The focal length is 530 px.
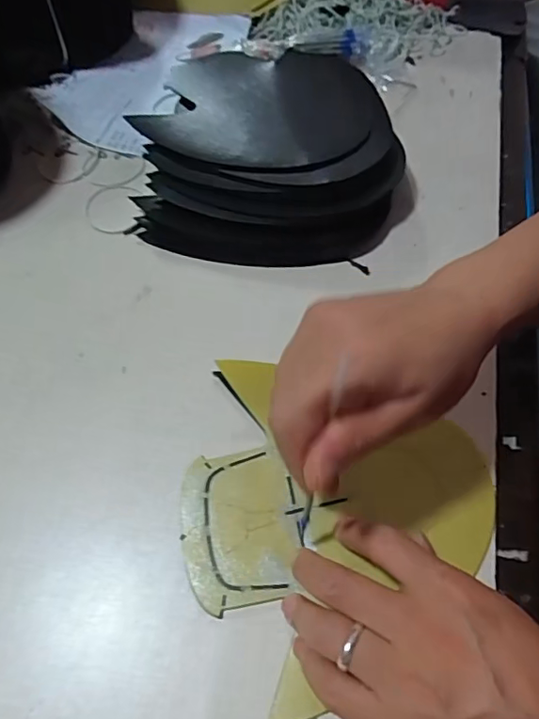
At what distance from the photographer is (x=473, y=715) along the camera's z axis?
199 mm

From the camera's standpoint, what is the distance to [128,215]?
43.2cm

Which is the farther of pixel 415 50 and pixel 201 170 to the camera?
pixel 415 50

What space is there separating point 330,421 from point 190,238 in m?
0.24

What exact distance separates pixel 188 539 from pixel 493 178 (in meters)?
0.38

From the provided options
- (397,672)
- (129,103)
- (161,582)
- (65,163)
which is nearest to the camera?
(397,672)

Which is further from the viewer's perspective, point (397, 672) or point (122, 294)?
point (122, 294)

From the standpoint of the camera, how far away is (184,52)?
1.802 feet

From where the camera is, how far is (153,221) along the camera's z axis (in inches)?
16.70

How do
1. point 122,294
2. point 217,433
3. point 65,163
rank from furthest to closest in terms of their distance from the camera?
point 65,163 > point 122,294 > point 217,433

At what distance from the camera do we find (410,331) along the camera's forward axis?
226mm

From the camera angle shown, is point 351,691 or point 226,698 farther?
point 226,698

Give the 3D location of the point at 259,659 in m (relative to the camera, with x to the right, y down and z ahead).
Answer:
(-0.005, 0.154, 0.266)

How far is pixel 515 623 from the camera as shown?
0.715 feet

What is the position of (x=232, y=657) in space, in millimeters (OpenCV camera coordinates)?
(-18, 154, 268)

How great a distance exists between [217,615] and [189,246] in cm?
26.3

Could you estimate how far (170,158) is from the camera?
0.41 meters

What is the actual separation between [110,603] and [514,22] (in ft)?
2.19

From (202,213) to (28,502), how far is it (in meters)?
0.23

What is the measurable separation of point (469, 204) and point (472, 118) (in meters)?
0.11

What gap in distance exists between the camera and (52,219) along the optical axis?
0.44m

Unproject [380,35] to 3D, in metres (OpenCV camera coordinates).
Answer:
(0.113, -0.324, 0.533)

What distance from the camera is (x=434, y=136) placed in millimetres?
472
